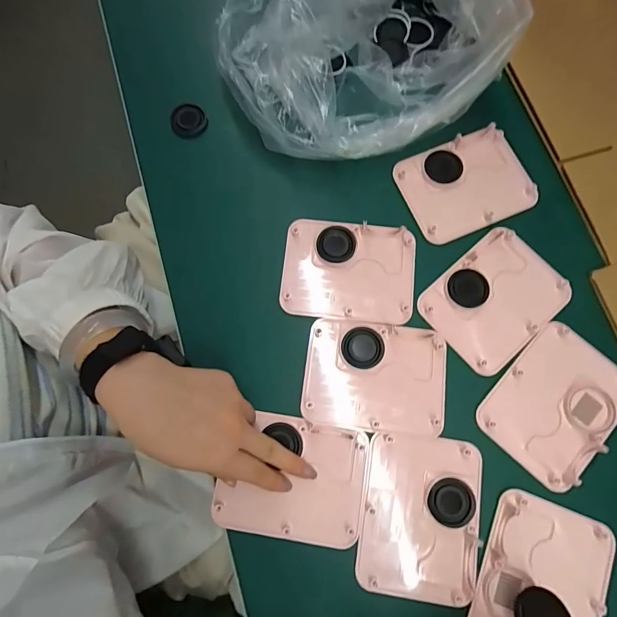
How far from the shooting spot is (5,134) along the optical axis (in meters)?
1.663

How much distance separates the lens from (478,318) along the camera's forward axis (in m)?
0.363

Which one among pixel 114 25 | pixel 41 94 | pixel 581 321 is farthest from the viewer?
pixel 41 94

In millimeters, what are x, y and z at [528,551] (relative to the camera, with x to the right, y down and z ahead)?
(181, 201, 320)

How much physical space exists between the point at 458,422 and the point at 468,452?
26mm

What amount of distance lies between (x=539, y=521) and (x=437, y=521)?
0.087 metres

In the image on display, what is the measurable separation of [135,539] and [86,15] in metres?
1.949

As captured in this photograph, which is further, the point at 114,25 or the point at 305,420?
the point at 114,25

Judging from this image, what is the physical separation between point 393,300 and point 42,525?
0.310 metres

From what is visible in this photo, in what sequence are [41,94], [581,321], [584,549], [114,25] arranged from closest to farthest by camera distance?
[584,549] < [581,321] < [114,25] < [41,94]

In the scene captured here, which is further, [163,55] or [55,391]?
[163,55]

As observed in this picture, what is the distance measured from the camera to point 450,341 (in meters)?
0.360

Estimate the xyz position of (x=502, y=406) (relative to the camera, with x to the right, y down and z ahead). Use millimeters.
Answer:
(173, 87, 346)

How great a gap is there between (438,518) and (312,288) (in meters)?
0.225

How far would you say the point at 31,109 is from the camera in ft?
5.535

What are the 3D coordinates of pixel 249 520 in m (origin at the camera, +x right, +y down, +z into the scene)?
(-0.050, 0.179, 0.328)

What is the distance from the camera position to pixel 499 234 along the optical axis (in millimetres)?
379

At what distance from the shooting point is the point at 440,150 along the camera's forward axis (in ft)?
1.322

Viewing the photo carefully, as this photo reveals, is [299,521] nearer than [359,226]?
Yes

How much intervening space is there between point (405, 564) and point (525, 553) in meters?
0.099

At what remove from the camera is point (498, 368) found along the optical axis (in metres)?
0.353

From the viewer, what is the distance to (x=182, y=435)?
0.875 ft

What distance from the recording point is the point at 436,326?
0.362 meters
